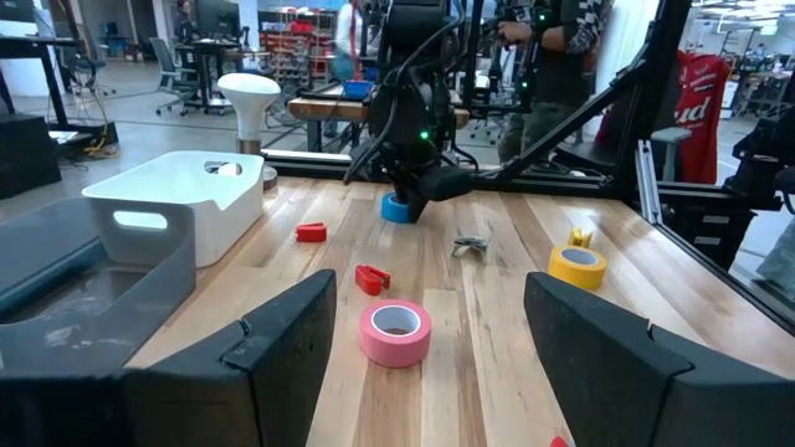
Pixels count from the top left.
Prompt: Is a leftward move in the image the correct choice for getting from the yellow tape roll at (578,265) to the pink tape roll at (395,322)? Format: JSON
Response: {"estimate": "yes"}

Prompt: In image coordinates where x increases rightward, what sign, negative or positive, does the horizontal displacement from the yellow tape roll at (578,265) to the pink tape roll at (395,322) have? Format: JSON
Response: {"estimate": "negative"}

Prompt: If I add a logo on one half, which half makes it overlap the part of the white bin at (169,180), left or right? Format: JSON
Response: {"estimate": "left"}

